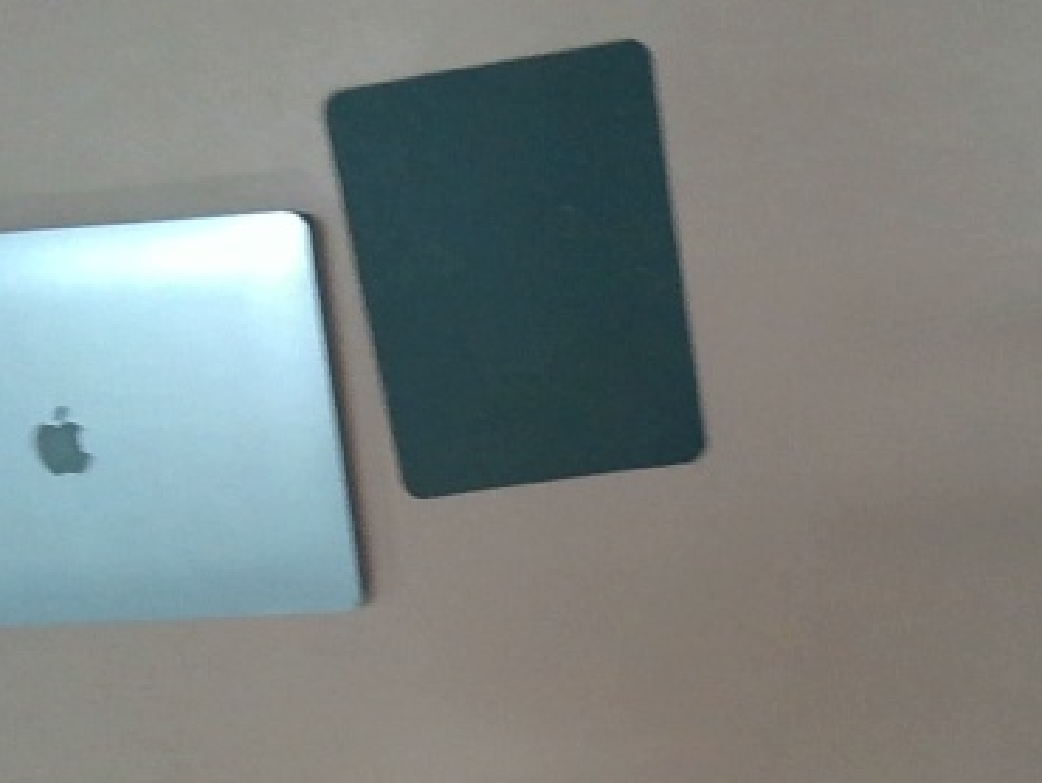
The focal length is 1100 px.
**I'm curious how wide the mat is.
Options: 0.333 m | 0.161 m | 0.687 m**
0.161 m

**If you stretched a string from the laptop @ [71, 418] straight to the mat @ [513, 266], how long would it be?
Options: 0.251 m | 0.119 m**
0.251 m

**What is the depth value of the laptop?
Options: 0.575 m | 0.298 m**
0.575 m

